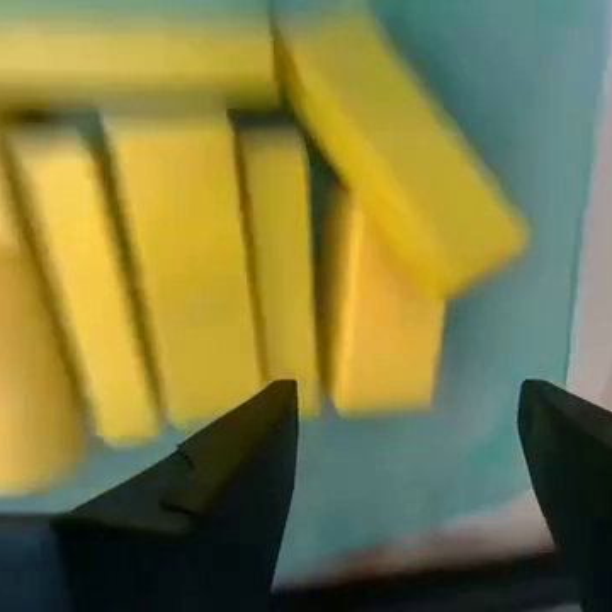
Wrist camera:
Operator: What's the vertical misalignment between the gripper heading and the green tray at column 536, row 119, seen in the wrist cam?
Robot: Up: 0.053 m
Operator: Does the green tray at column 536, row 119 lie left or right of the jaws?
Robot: Right
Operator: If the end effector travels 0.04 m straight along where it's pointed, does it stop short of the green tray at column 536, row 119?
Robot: Yes
